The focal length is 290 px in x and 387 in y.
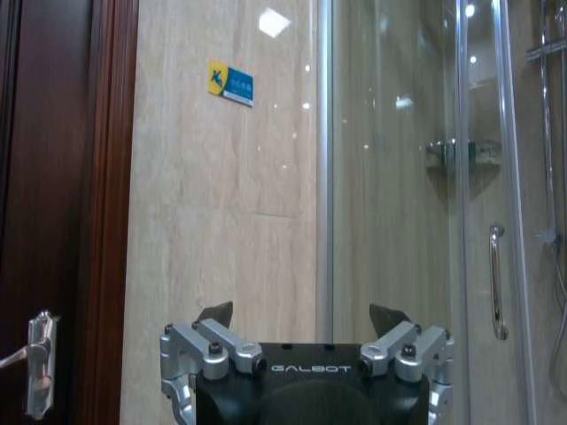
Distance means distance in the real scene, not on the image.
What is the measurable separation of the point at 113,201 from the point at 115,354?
0.693ft

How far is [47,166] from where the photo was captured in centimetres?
55.9

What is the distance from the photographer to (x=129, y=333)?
21.68 inches

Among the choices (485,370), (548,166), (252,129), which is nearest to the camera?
(485,370)

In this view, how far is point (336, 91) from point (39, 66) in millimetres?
703

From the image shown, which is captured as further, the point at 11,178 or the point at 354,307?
the point at 354,307

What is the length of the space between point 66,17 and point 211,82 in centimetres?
29.4

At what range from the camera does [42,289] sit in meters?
0.546

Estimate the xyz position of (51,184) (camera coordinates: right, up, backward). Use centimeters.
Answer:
(-46.3, 4.3, -55.8)

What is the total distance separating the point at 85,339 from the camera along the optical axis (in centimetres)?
50.3

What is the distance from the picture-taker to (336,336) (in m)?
0.779

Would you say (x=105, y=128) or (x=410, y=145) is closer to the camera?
(x=105, y=128)

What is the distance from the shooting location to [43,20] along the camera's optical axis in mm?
573

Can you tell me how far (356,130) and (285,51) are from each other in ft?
0.872

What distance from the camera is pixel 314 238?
2.731 feet

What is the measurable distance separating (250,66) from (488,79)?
1.753 feet

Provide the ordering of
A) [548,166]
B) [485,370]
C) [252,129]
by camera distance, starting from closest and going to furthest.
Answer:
[485,370] → [252,129] → [548,166]

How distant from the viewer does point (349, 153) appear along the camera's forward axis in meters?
0.802

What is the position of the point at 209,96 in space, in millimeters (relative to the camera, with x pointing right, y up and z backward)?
(-186, 209, -679)

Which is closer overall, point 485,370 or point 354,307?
point 485,370

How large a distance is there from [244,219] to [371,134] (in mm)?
388

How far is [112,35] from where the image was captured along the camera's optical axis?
1.831 feet

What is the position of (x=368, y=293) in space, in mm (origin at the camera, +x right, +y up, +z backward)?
(204, -153, -734)
